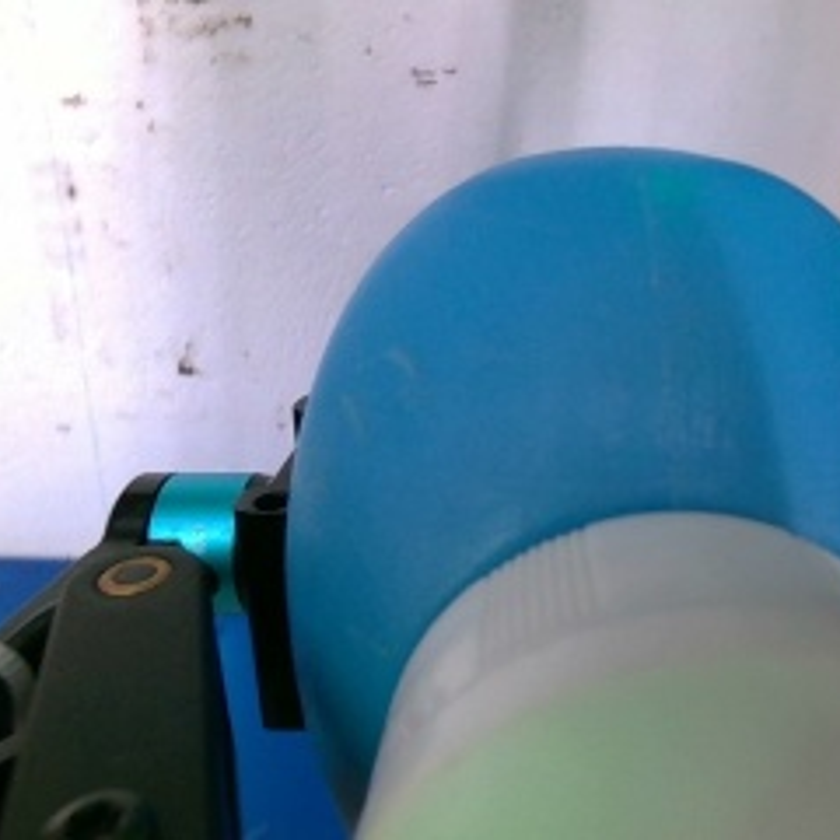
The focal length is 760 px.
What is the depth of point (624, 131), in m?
0.282
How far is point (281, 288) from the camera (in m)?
0.293
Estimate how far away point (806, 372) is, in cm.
8.0
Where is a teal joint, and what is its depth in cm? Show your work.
Pixel: (190, 523)
Edge pixels: (148, 535), (231, 542)
Size in pixels = sqrt((231 - 148)^2 + (542 - 535)^2) = 83 px
Physical size ≈ 1.1 cm
Distance from the camera = focal length * physical size / size in pixels = 760 * 1.1 / 83 = 10.1 cm
